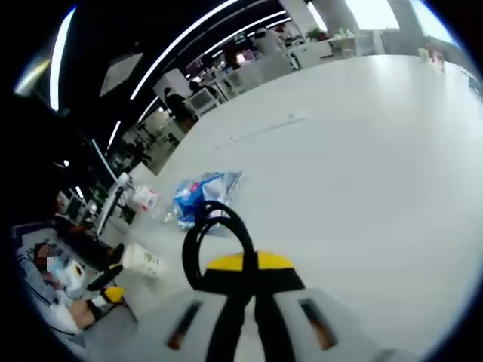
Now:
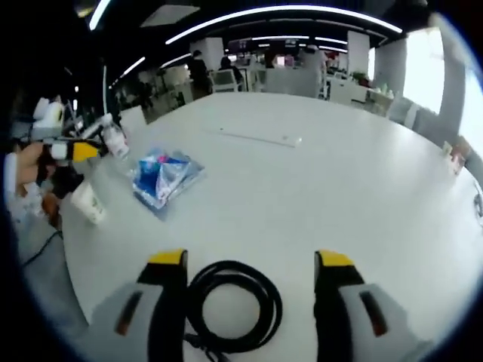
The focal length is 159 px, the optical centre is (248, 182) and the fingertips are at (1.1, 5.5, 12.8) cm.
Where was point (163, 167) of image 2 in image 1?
[204, 188]
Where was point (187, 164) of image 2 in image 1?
[224, 176]
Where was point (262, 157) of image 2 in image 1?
[283, 140]
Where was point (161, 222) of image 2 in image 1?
[224, 238]
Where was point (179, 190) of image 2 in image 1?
[229, 202]
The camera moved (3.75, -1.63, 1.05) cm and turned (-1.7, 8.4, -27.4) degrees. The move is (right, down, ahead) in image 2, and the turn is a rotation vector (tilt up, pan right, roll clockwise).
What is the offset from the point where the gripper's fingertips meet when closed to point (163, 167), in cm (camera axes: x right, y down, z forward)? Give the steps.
Match in image 1: (204, 188)
Lens distortion: too large to triangulate
Estimated depth ≈ 22.8 cm
Right of the camera ≈ -13.7 cm
Down from the camera ≈ -2.4 cm
Offset = (right, down, depth) - fingertips = (-13.7, -2.4, 22.8) - (1.1, 5.5, 12.8) = (-14.8, -7.9, 10.0) cm
If I closed now, would that point be between the fingertips? no
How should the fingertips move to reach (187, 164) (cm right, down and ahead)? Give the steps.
Match in image 1: (224, 176)
Lens distortion: too large to triangulate
Estimated depth ≈ 26.1 cm
Right of the camera ≈ -10.7 cm
Down from the camera ≈ -3.2 cm
Offset = (right, down, depth) - fingertips = (-10.7, -3.2, 26.1) - (1.1, 5.5, 12.8) = (-11.8, -8.7, 13.3) cm
If I closed now, would that point be between the fingertips? no
